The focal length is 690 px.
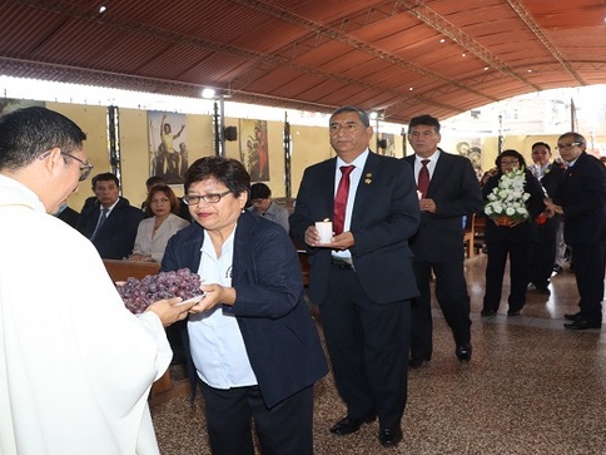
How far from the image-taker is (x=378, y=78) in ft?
68.2

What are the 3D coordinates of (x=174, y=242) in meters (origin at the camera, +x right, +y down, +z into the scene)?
(-0.50, 0.06, 2.66)

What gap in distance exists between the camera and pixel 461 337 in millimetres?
5215

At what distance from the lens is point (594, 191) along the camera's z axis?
19.4 ft

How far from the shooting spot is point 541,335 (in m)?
6.03

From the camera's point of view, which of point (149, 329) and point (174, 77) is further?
point (174, 77)

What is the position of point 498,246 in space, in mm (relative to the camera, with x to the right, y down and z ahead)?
(1886, 181, 6662)

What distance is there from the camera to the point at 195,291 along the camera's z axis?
7.10ft

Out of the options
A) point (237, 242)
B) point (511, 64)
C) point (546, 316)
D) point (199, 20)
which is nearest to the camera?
point (237, 242)

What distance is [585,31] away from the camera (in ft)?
60.8

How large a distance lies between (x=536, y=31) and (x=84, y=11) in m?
12.4

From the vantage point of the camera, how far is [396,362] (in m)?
3.62

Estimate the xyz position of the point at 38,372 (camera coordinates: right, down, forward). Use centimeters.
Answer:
(-65, 36, 168)

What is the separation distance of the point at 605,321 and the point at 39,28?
9100 millimetres

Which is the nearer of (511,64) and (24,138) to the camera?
(24,138)

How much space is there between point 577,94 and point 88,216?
160 feet

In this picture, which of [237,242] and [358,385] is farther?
[358,385]

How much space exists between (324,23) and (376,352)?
497 inches

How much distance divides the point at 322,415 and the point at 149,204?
2972 millimetres

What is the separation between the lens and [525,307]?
24.0ft

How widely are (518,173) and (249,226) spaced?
4.66 metres

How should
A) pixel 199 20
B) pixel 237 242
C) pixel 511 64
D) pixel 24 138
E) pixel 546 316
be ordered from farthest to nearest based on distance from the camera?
pixel 511 64, pixel 199 20, pixel 546 316, pixel 237 242, pixel 24 138

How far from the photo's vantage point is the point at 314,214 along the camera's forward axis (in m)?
3.77
